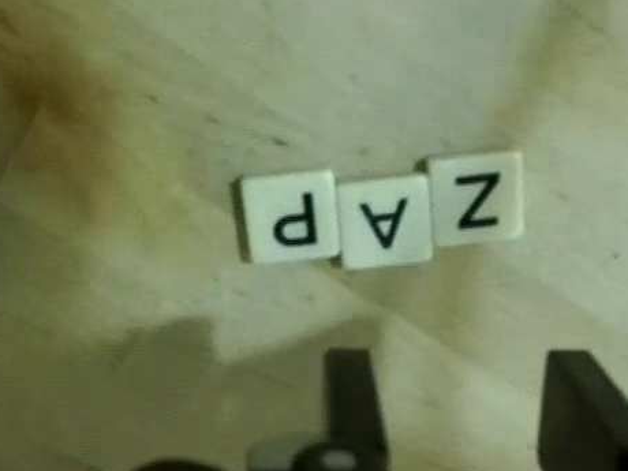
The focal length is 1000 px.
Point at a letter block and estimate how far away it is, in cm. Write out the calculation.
Location: (286, 200)
Opposite edges: (244, 221), (337, 213)
Size in the image = √((337 − 244)² + (221 − 213)²) = 93 px
Physical size ≈ 1.9 cm
Depth = focal length × physical size ÷ size in the image = 1000 × 1.9 ÷ 93 = 20.4 cm
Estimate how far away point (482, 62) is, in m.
0.194
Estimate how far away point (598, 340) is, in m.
0.220
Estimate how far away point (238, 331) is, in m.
0.218
